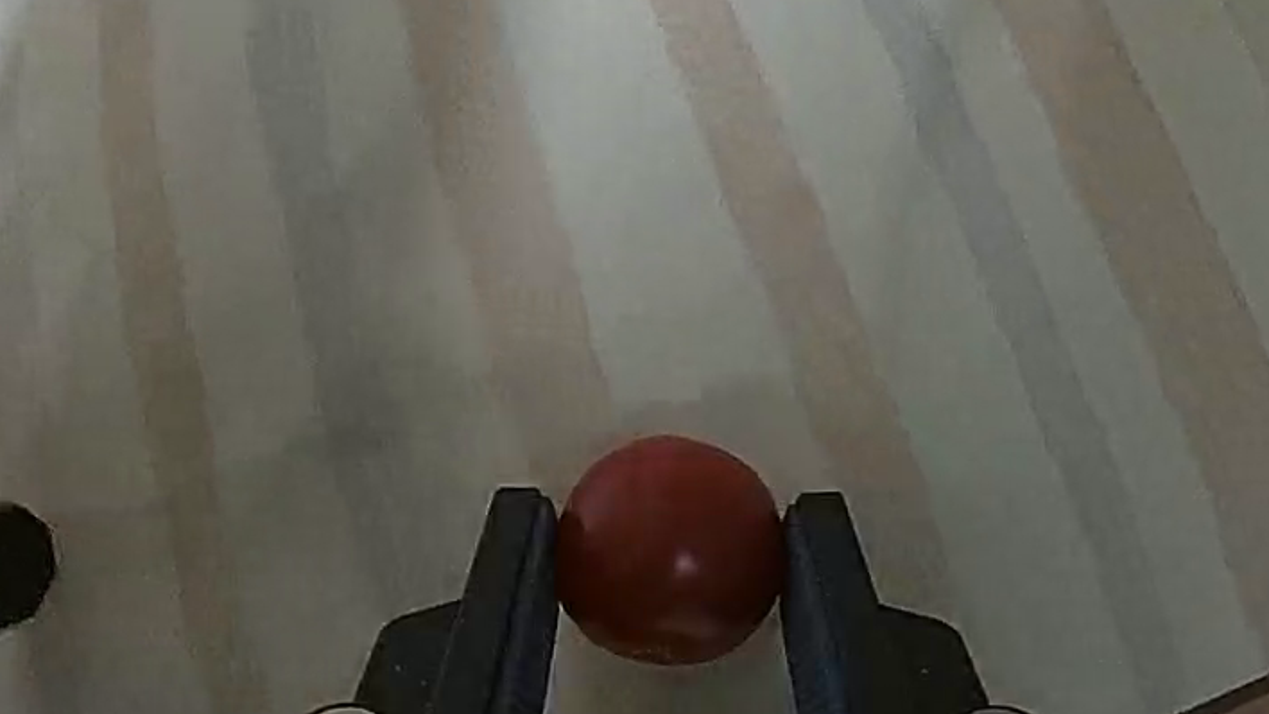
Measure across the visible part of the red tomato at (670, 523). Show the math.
True span: about 2.6 cm
Opposite edges: (670, 436), (670, 664)
Span in pixels = 664 - 436 = 228 px
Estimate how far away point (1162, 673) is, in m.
0.121
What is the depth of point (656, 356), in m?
0.148
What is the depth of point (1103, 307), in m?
0.134
